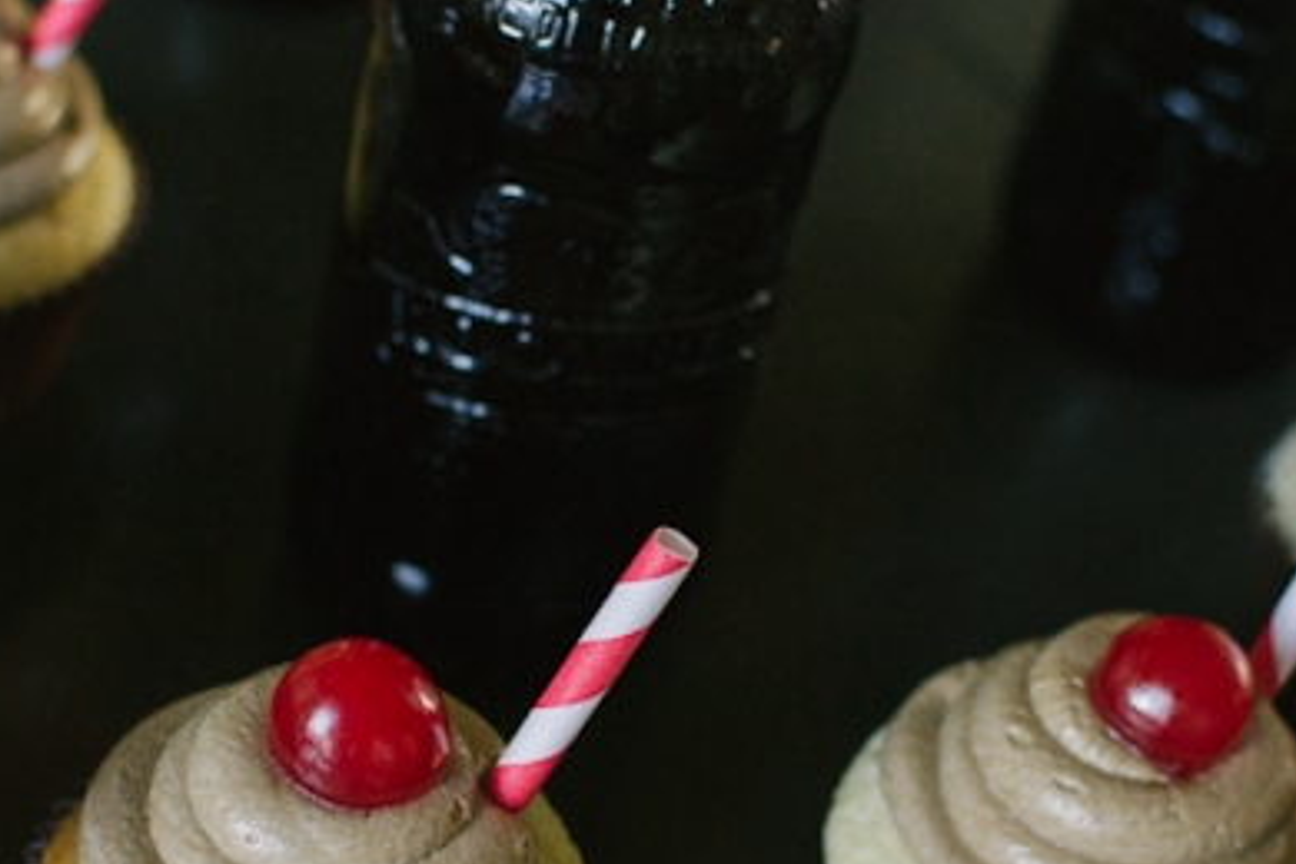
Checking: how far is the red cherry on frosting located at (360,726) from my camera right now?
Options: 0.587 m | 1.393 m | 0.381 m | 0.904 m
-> 0.381 m
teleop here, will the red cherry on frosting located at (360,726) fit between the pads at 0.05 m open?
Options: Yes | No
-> Yes
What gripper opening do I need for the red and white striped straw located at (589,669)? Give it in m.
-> 0.006 m.
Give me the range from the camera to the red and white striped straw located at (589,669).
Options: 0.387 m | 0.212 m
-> 0.387 m
